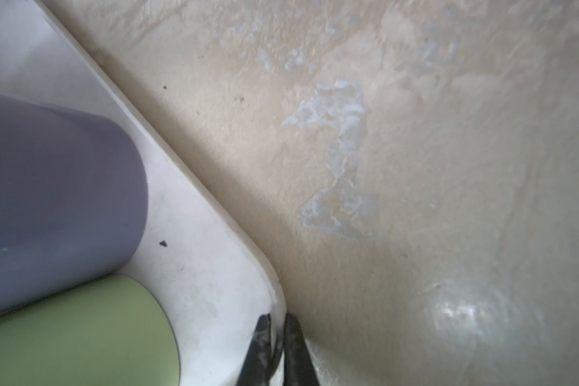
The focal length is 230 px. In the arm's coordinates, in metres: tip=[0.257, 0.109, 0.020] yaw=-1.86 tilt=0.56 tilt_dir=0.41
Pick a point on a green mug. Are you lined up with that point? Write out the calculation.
Green mug: at (85, 349)
Spot straight below the gripper: (273, 332)
Error right in the picture ≈ -0.068 m
Error up in the picture ≈ -0.005 m
Picture right, in the arm's axes = (cos(yaw), sin(yaw)) = (cos(-1.86), sin(-1.86)) = (-0.285, -0.958)
Picture up, in the arm's axes = (-sin(yaw), cos(yaw)) = (0.958, -0.285)
Move = error right * picture right + error up * picture up = -0.068 * (-0.285, -0.958) + (-0.005) * (0.958, -0.285) = (0.015, 0.067) m
Target = tip + move = (0.257, 0.109) + (0.015, 0.067) = (0.272, 0.176) m
Distance to move = sqrt(0.015^2 + 0.067^2) = 0.069 m
Lined up (within 0.02 m)? 0.069 >= 0.02, so no
